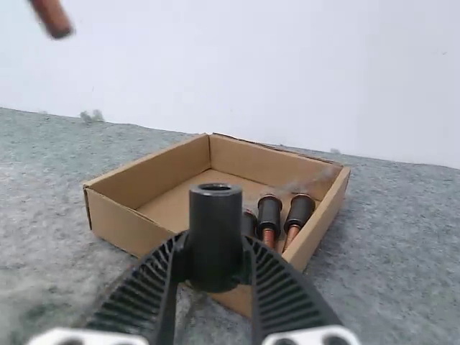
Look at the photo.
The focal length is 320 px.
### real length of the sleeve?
About 3.8 centimeters.

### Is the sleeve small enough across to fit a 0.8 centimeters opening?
No.

